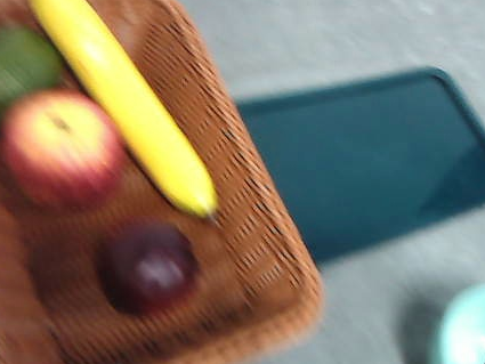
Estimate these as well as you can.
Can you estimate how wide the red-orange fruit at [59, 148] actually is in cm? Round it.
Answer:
Looks like 7 centimetres.
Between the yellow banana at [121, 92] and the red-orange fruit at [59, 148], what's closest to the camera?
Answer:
The red-orange fruit is closest.
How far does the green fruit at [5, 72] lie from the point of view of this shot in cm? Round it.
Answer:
Close to 34 centimetres.
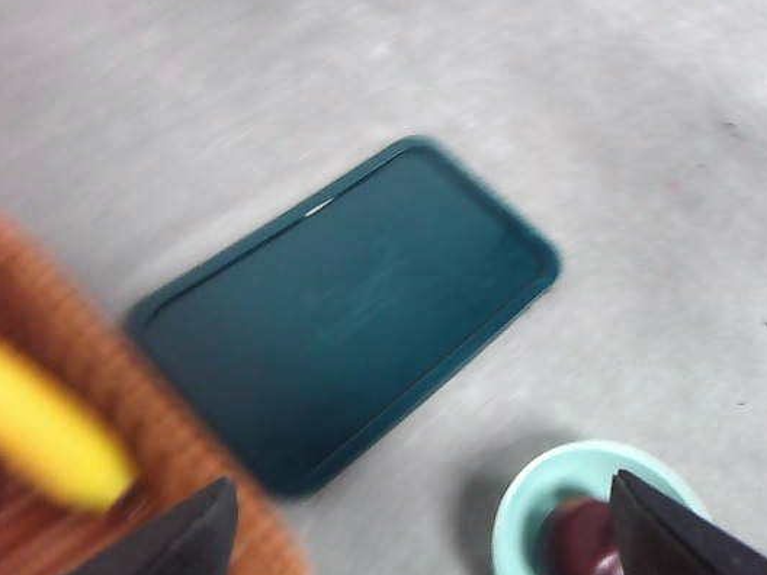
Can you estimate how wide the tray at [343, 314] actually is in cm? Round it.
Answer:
Looks like 17 centimetres.
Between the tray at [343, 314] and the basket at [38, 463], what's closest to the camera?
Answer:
The basket is closest.
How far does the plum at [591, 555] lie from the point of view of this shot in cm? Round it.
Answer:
Close to 34 centimetres.
